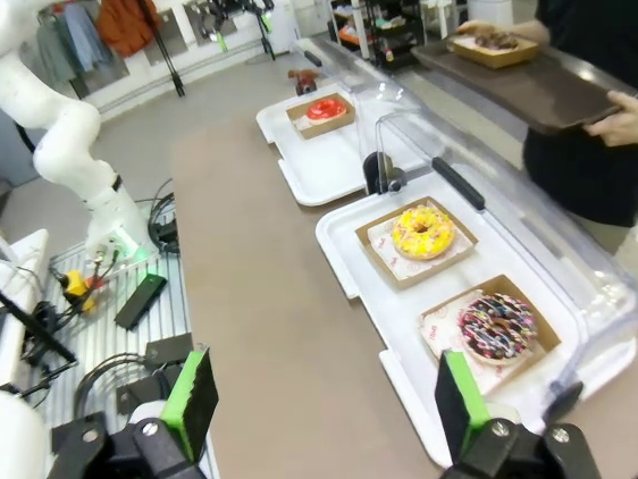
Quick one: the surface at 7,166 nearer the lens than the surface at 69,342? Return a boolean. false
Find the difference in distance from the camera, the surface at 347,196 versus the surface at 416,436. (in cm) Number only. 32.0
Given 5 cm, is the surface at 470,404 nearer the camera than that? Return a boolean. false
